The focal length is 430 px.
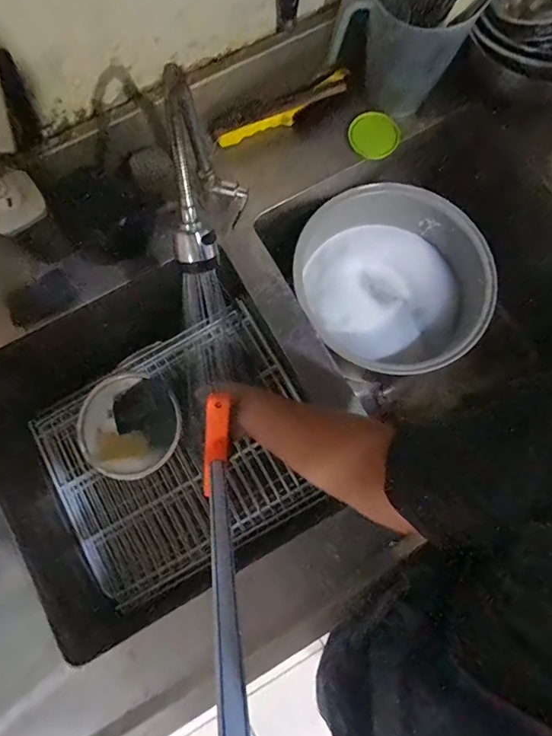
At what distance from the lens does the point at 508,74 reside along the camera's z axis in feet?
2.10

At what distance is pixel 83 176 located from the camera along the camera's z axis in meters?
0.62

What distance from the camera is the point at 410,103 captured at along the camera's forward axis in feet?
2.22

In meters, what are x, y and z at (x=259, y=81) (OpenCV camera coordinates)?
(-0.026, -0.447, 0.666)

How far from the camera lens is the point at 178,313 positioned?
831 mm

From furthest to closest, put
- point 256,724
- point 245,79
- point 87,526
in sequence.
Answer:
point 256,724 > point 87,526 > point 245,79

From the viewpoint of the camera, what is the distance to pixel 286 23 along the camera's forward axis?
0.62 metres

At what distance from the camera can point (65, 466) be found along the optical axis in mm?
789

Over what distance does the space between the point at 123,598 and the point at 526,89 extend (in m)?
1.03

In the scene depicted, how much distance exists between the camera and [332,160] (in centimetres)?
77.9

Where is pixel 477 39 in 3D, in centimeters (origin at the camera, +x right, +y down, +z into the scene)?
(30.5, -49.6, 64.1)

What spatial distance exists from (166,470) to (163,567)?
16.1 centimetres

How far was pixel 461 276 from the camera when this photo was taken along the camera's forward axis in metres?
0.81

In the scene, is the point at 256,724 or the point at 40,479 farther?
the point at 256,724

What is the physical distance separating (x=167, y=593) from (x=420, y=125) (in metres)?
0.89

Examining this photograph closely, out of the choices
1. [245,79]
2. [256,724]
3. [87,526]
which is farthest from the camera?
[256,724]

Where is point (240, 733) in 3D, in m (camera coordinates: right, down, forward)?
(-0.024, 0.252, 0.297)

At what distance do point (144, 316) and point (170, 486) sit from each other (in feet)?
1.07

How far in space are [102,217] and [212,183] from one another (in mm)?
177

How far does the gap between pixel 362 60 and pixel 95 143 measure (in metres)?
0.42

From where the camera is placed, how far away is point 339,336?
33.14 inches

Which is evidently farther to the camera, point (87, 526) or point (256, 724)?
point (256, 724)
